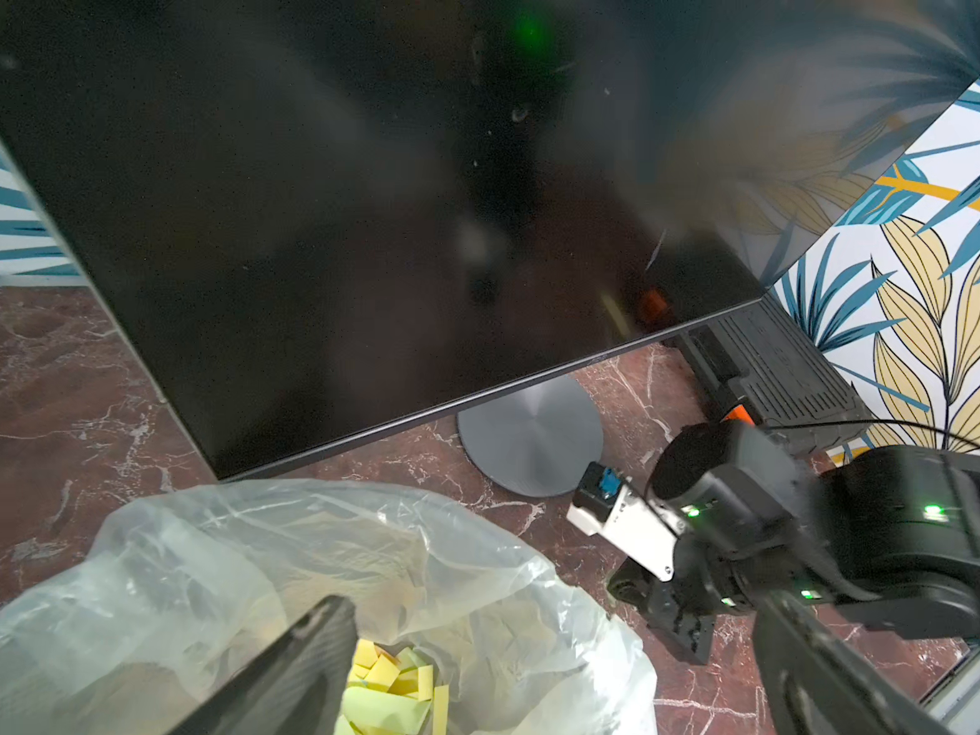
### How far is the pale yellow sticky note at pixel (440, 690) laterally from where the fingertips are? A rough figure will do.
left: 8 cm

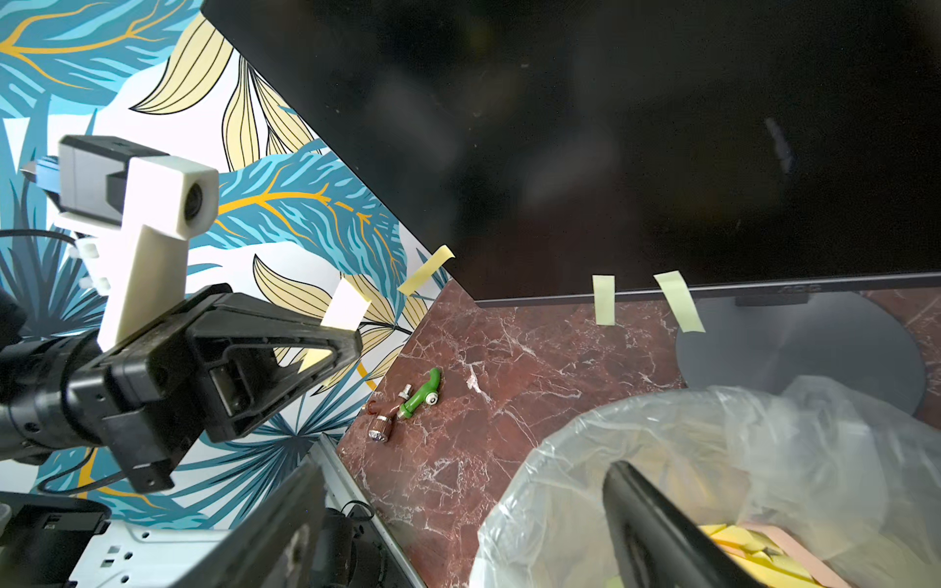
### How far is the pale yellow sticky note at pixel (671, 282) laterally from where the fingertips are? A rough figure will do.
right: 18 cm

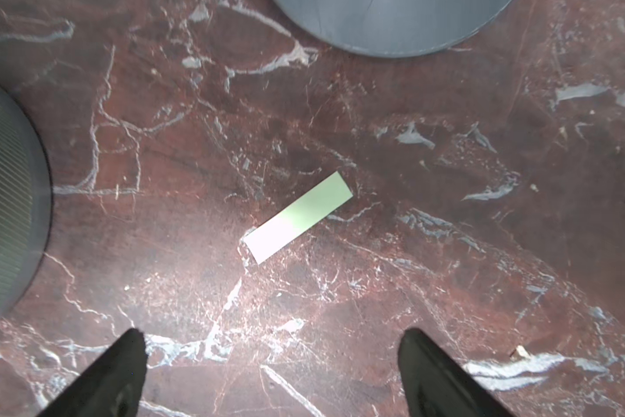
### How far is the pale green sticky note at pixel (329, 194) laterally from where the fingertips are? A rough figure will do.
right: 4 cm

